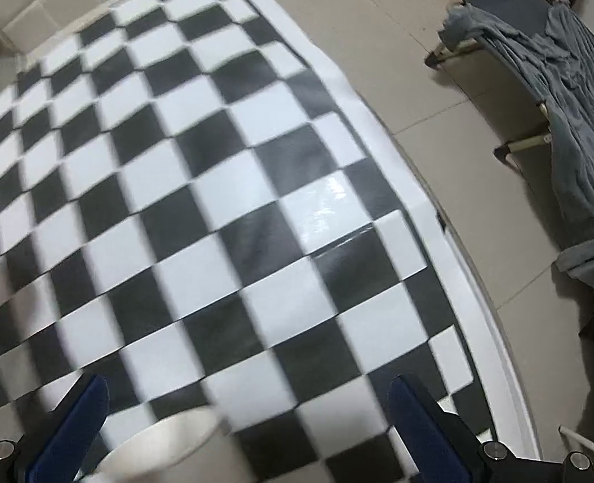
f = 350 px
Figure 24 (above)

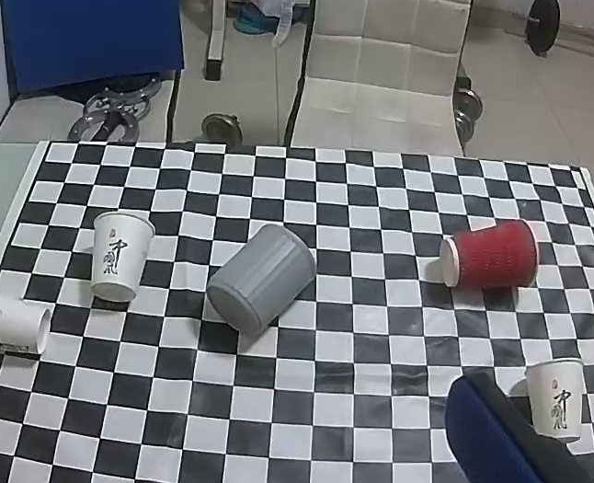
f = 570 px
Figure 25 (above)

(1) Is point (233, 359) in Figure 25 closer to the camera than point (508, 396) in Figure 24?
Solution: No.
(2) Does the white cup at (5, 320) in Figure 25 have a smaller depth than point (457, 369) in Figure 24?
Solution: No.
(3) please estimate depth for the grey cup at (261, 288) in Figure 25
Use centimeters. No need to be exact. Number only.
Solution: 59
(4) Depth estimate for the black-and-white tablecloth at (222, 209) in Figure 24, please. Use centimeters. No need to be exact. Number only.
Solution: 21
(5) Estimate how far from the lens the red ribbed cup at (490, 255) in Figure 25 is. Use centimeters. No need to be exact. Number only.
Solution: 66
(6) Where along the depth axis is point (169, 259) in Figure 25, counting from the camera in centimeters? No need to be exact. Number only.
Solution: 68
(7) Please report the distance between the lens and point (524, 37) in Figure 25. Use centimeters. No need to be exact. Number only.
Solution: 255
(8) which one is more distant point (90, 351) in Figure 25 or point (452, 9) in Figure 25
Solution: point (452, 9) in Figure 25
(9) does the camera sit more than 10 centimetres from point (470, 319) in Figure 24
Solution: Yes.
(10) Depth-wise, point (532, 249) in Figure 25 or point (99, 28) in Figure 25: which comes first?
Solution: point (532, 249) in Figure 25
